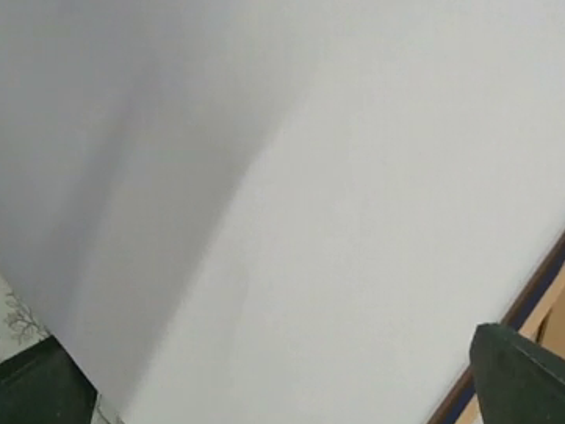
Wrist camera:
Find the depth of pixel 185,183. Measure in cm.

Roughly 22.1 centimeters.

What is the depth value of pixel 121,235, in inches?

Roughly 8.3 inches.

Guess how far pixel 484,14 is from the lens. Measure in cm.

The camera is 30.4 centimeters from pixel 484,14.

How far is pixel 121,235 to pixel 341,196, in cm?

Looks like 9.6 centimeters.

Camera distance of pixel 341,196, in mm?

Pixel 341,196 sits about 270 millimeters away.

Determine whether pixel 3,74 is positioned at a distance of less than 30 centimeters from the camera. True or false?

true

